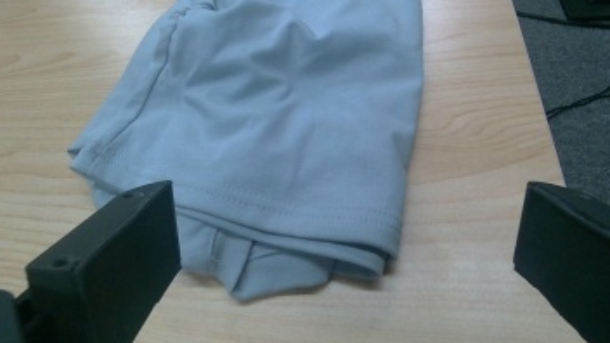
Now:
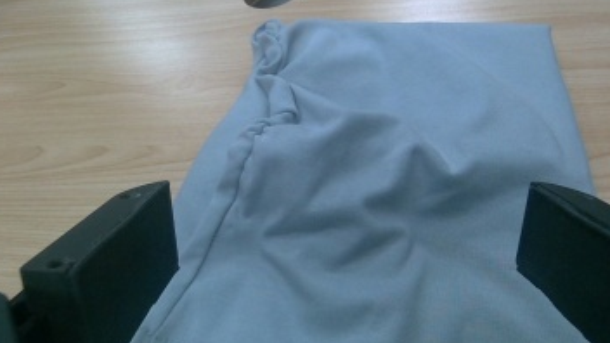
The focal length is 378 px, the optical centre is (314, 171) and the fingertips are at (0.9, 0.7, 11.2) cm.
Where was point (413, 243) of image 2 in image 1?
[289, 91]
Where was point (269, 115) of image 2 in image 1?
[192, 6]
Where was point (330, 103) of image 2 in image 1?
out of view
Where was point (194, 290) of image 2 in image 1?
[137, 124]
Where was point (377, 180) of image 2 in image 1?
[263, 43]
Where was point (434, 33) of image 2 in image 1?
out of view
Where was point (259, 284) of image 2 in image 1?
[181, 118]
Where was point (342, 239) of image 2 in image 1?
[237, 82]
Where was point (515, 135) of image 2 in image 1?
[366, 17]
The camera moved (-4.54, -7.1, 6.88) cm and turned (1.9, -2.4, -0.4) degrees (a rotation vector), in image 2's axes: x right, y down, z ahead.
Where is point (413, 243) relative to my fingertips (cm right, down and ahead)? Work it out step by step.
Match in image 1: (289, 91)
Lens distortion: small
Without the rotation = (289, 91) rotated by (-1.9, 2.4, 0.4) degrees = (305, 104)
Parallax in y = 104 - 243 = -139 px
Pixels from centre = 104 - 171 = -67 px
Depth = (focal length * move down - pixels from centre * move ahead) / parallax = (378 * (-7.1) - (-67) * 6.88) / (-139) = (-2683.8 - (-460.96)) / (-139) = -2222.84 / (-139) = 16.0 cm
Right of the camera = (x - centre x) * depth / focal length = (413 - 314) * 16.0 / 378 = 4.2 cm
Down from the camera = (y - centre y) * depth / focal length = (243 - 171) * 16.0 / 378 = 3.0 cm
Offset = (right, down, depth) - fingertips = (4.2, 3.0, 16.0) - (0.9, 0.7, 11.2) = (3.3, 2.3, 4.8) cm
Between the fingers? no
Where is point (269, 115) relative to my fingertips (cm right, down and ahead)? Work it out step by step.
Match in image 1: (192, 6)
Lens distortion: small
Without the rotation = (192, 6) rotated by (-1.9, 2.4, 0.4) degrees = (212, 22)
Parallax in y = 22 - 115 = -93 px
Pixels from centre = 22 - 171 = -149 px
Depth = (focal length * move down - pixels from centre * move ahead) / parallax = (378 * (-7.1) - (-149) * 6.88) / (-93) = (-2683.8 - (-1025.12)) / (-93) = -1658.68 / (-93) = 17.8 cm
Right of the camera = (x - centre x) * depth / focal length = (269 - 314) * 17.8 / 378 = -2.1 cm
Down from the camera = (y - centre y) * depth / focal length = (115 - 171) * 17.8 / 378 = -2.6 cm
Offset = (right, down, depth) - fingertips = (-2.1, -2.6, 17.8) - (0.9, 0.7, 11.2) = (-3.0, -3.3, 6.6) cm
Between the fingers? no
